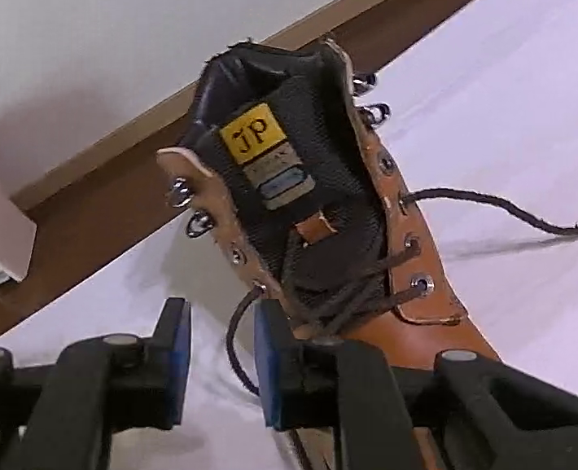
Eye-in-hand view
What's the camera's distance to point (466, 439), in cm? 7.3 cm
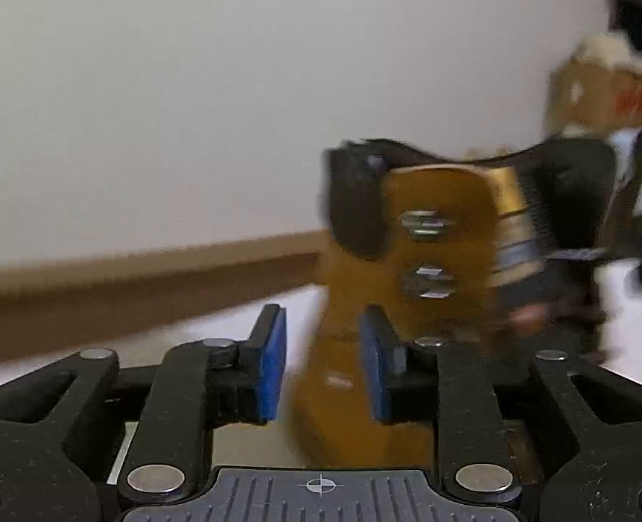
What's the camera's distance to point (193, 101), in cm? 147.2 cm
